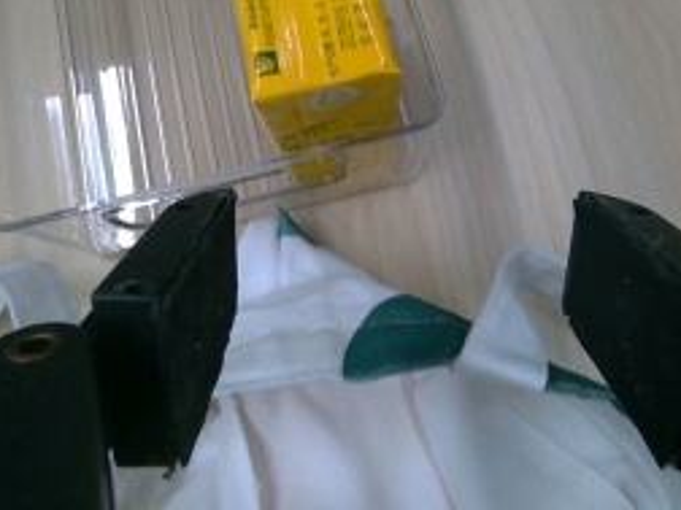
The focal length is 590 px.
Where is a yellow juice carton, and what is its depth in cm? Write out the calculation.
Position in the image: (322, 71)
Edge pixels: (241, 30), (381, 0)
Size in pixels = √((381 − 241)² + (30 − 0)²) = 143 px
Actual size ≈ 3.8 cm
Depth = focal length × actual size ÷ size in pixels = 590 × 3.8 ÷ 143 = 15.7 cm
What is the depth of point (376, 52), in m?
0.15
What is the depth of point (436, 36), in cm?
27.9
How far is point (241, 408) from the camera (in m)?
0.22
